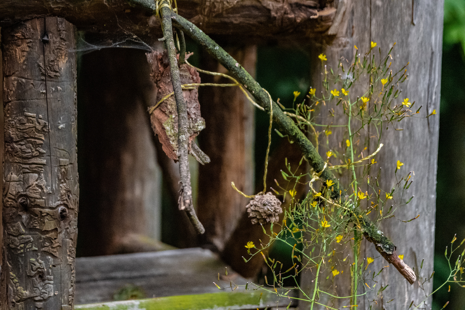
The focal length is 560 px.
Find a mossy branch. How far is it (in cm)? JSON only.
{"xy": [297, 139], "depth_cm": 73.9}
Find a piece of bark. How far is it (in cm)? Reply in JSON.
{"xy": [169, 104], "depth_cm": 71.4}
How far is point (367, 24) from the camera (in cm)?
82.1
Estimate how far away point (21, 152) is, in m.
0.747
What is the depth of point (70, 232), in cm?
77.4
